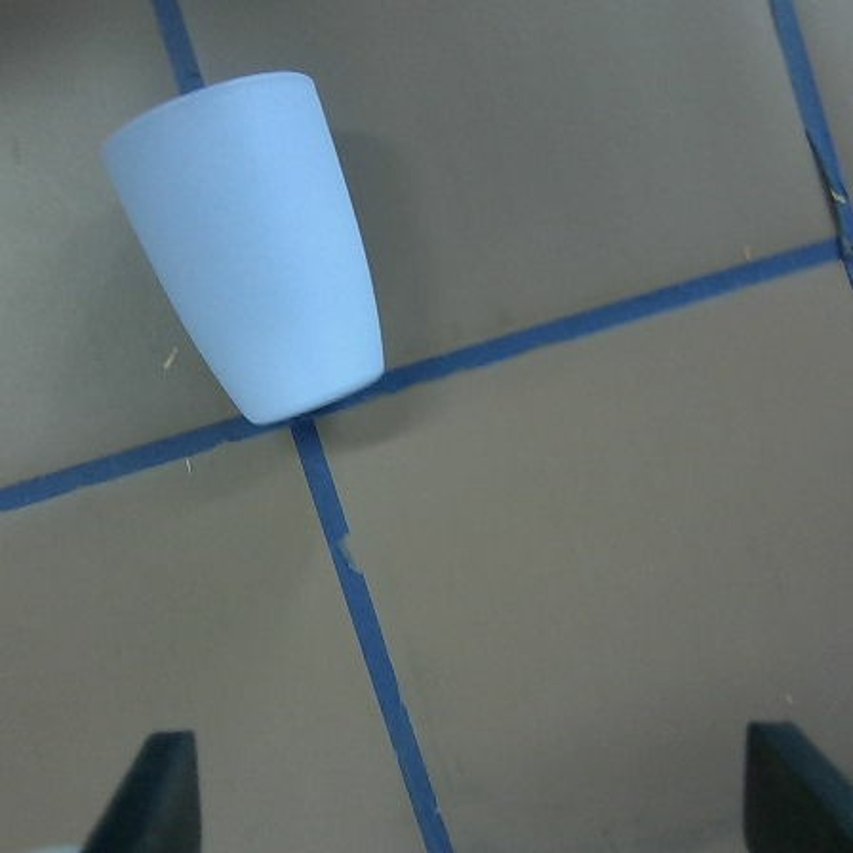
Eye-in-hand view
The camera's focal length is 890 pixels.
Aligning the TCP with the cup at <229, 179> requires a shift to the left.
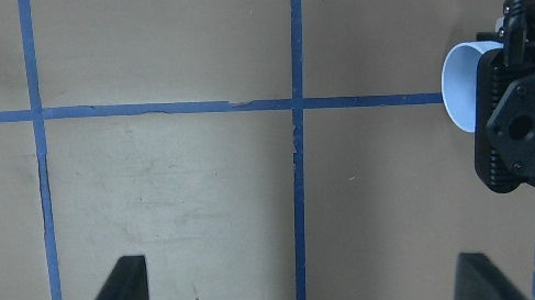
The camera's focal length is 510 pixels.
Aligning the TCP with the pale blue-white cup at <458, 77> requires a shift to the right.
